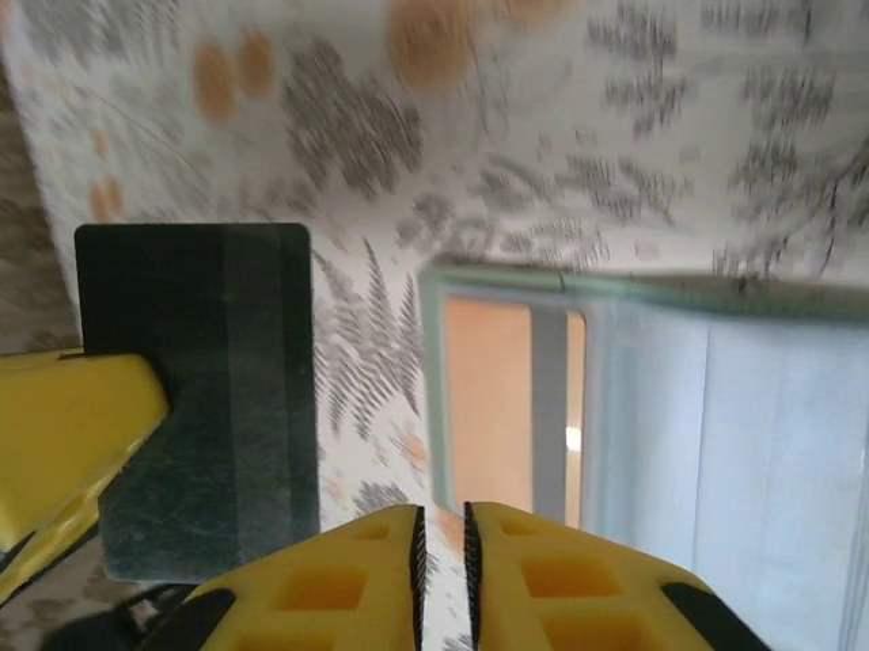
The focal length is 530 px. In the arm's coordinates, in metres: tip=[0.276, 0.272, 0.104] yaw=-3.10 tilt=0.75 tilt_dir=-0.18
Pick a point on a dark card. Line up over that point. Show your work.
Dark card: at (209, 301)
Where the gripper would land: (633, 385)
Offset right in the image ≈ -0.061 m
Offset up in the image ≈ 0.034 m
Image right, in the arm's axes = (cos(yaw), sin(yaw)) = (cos(-3.10), sin(-3.10)) = (-0.999, -0.042)
Image up, in the arm's axes = (-sin(yaw), cos(yaw)) = (0.042, -0.999)
Move = offset right · image right + offset up · image up = -0.061 · (-0.999, -0.042) + 0.034 · (0.042, -0.999) = (0.062, -0.031) m
Target = tip + move = (0.276, 0.272) + (0.062, -0.031) = (0.338, 0.241) m
Length of the move = √(0.062² + (-0.031)²) = 0.069 m
Already lined up (within 0.02 m)? 0.069 ≥ 0.02, so no
